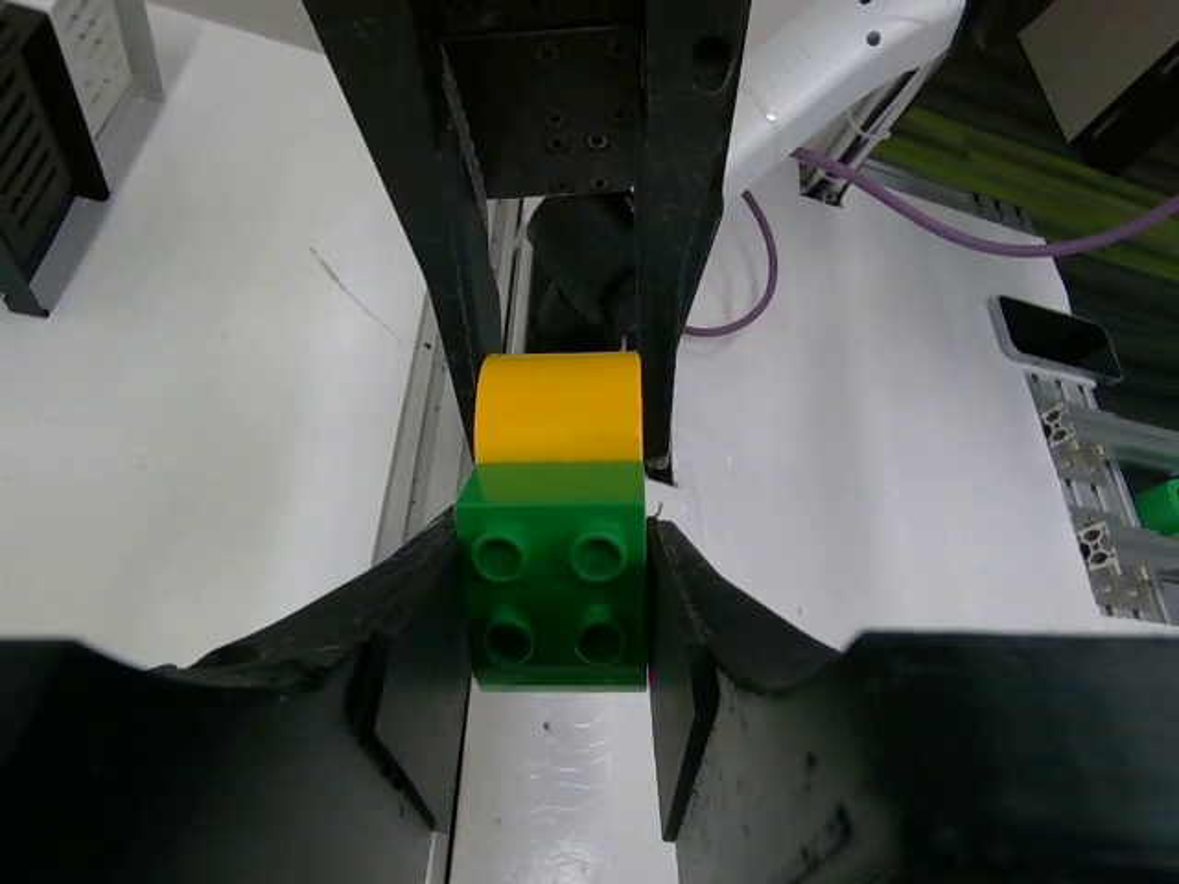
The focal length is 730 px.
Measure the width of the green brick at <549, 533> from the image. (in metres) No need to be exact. Approx. 0.03 m.
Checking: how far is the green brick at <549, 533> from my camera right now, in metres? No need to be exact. Approx. 0.12 m.
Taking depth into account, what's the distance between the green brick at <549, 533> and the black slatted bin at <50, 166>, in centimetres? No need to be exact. Approx. 47 cm.
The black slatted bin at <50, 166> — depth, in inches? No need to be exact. Approx. 17 in.
